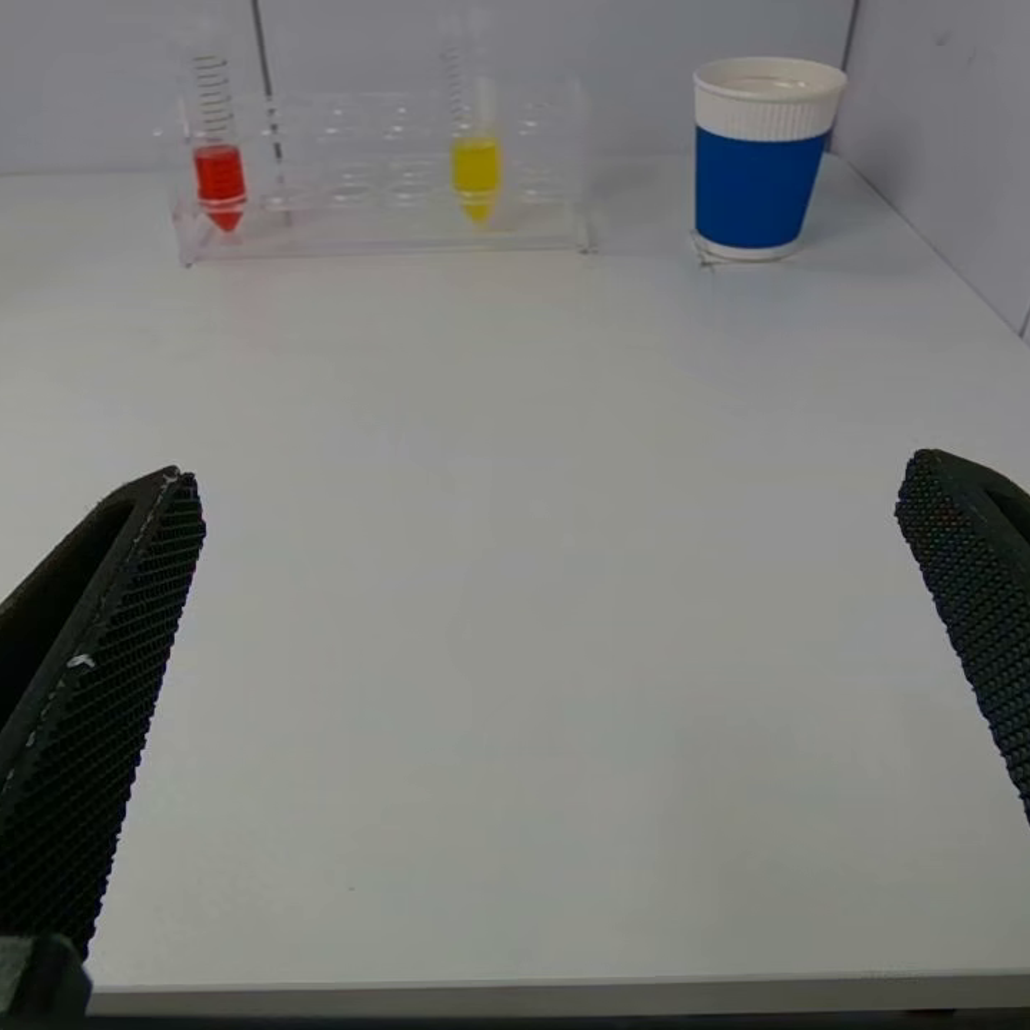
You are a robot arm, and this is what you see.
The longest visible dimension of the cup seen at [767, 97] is 4 inches.
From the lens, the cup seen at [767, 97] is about 18 inches away.
